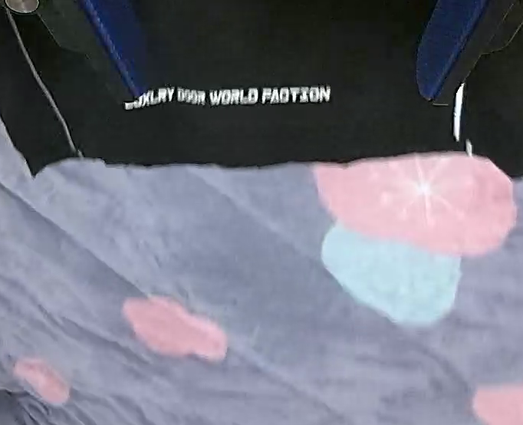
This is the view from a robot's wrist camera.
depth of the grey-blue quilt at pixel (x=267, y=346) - 639 mm
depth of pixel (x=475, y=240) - 469 mm
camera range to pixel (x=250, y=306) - 606 mm
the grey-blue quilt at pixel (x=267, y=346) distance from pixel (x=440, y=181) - 335 mm
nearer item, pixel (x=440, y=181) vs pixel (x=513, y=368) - Pixel (x=440, y=181)
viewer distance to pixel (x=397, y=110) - 348 mm
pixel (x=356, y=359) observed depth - 612 mm
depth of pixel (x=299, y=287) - 570 mm
